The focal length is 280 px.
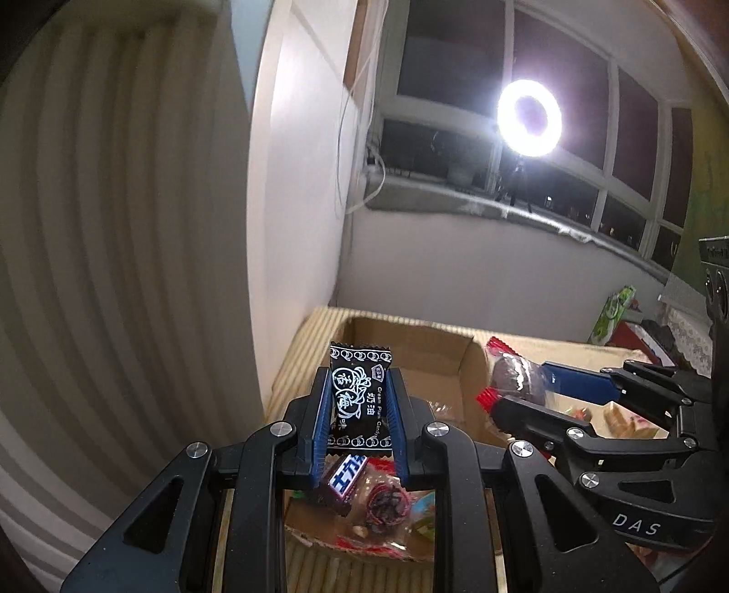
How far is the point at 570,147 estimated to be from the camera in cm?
117.9

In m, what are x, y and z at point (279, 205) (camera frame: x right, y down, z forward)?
(-0.073, -0.090, 0.240)

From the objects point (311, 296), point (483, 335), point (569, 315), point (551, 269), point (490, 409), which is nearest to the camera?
point (490, 409)

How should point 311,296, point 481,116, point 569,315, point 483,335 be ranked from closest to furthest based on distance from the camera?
point 483,335 → point 311,296 → point 569,315 → point 481,116

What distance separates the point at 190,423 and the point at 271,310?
0.673 ft

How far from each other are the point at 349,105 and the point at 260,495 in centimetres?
63.8

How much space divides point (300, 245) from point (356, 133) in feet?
1.65

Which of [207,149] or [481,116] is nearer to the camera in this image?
[207,149]

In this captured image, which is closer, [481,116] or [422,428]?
[422,428]

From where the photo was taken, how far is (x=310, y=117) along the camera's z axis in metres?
0.26

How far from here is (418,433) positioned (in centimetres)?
7.7

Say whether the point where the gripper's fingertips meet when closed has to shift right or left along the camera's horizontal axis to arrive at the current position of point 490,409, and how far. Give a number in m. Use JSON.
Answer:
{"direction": "right", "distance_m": 0.069}

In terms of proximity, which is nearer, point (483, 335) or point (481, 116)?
point (483, 335)

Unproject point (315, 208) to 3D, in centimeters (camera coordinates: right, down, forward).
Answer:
(-6.7, -14.6, 41.2)

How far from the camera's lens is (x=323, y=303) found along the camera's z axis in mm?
655

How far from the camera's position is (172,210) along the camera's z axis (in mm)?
168

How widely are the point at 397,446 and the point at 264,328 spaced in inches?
7.46

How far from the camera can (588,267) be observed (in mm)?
779

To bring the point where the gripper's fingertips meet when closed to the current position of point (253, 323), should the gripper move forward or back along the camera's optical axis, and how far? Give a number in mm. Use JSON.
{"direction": "forward", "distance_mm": 81}

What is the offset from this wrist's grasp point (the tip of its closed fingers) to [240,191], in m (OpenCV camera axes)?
(-0.075, -0.106, 0.027)

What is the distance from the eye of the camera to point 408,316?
0.94m

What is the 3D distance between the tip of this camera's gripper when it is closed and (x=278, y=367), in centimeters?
21.4

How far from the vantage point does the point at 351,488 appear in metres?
0.18

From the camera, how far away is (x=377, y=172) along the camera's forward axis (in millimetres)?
1040

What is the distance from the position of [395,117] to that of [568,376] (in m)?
1.51

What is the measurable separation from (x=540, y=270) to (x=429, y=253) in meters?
0.41

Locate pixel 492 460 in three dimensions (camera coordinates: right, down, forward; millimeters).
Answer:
(38, 44, 65)
